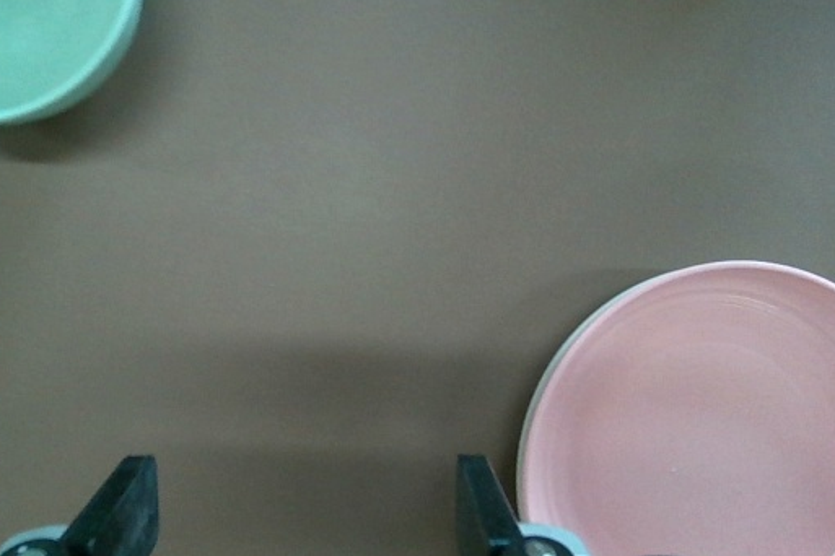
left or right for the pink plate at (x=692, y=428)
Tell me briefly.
My answer: right.
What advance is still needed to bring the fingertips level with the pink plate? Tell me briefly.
Still 142 mm.
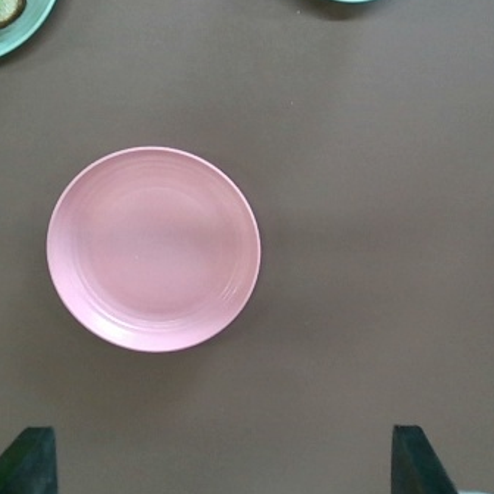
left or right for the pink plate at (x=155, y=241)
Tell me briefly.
My answer: left.
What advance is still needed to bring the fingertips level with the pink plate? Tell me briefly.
Still 392 mm.
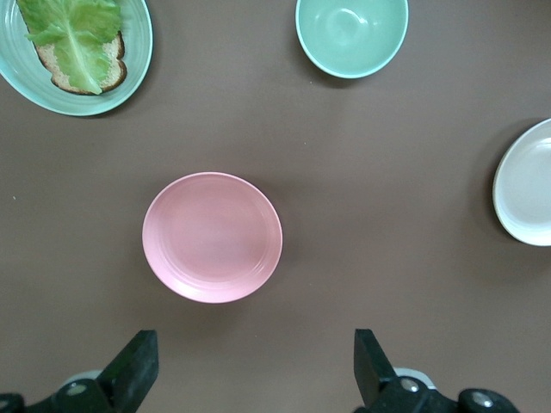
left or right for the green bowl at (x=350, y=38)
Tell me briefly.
My answer: right.
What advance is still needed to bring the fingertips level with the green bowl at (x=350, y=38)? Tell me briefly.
Still 289 mm.
